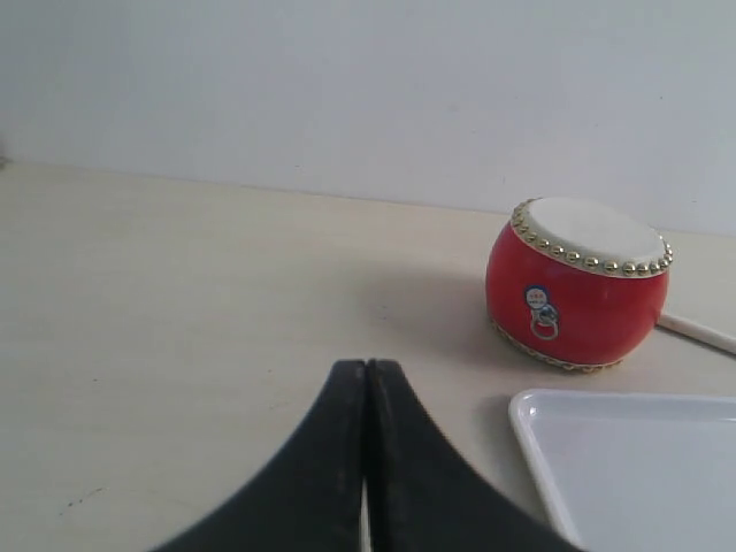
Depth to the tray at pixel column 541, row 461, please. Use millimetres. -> 387 millimetres
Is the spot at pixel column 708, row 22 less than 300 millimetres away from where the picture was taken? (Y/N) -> N
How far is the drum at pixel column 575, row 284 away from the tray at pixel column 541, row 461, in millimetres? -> 137 millimetres
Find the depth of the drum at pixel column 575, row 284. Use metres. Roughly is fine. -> 0.44 metres
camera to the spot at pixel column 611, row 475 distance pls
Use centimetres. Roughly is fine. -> 39 centimetres
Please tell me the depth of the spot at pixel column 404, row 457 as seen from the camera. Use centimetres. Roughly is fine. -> 8 centimetres
